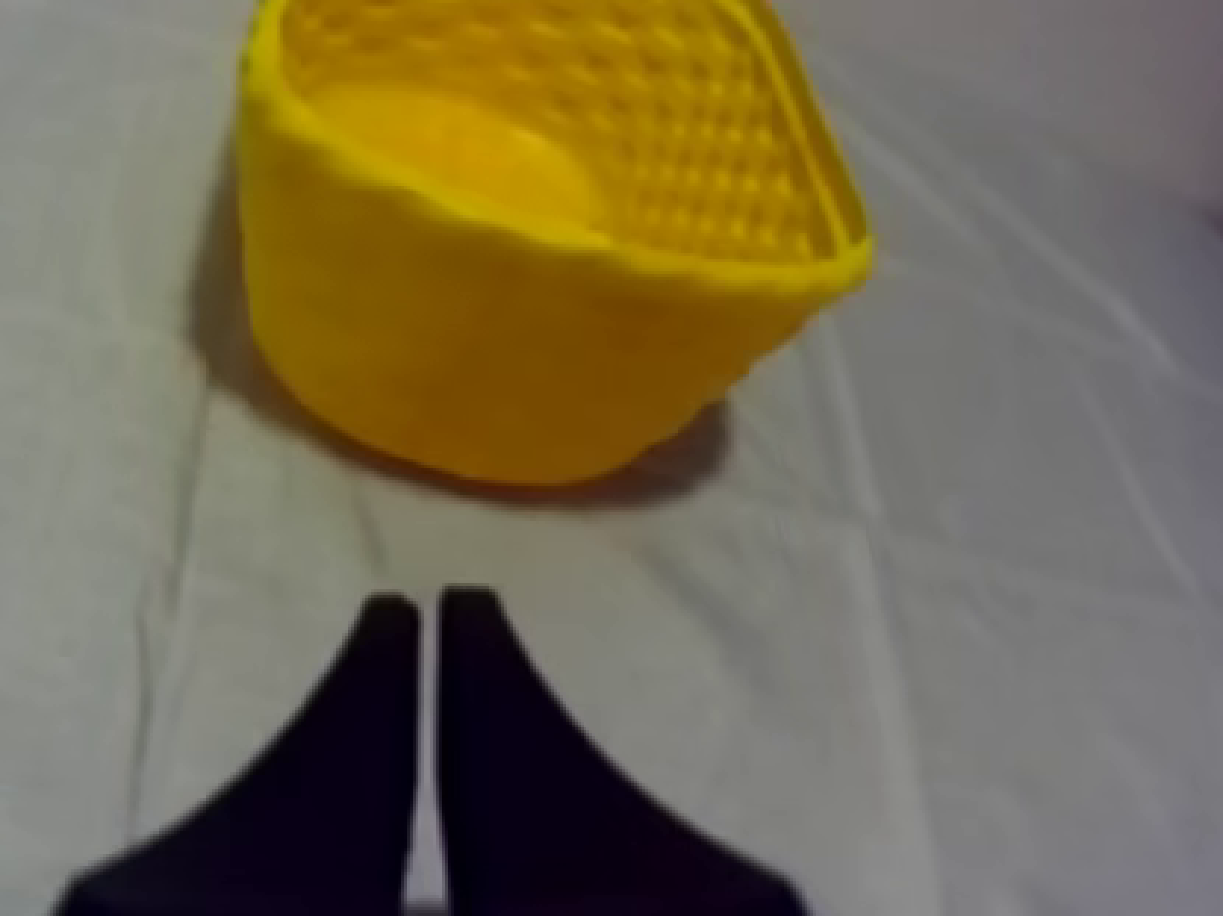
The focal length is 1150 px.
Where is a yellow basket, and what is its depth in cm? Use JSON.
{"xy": [549, 175], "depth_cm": 45.6}
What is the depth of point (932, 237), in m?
0.539
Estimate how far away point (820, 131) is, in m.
0.355
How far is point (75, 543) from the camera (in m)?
0.286
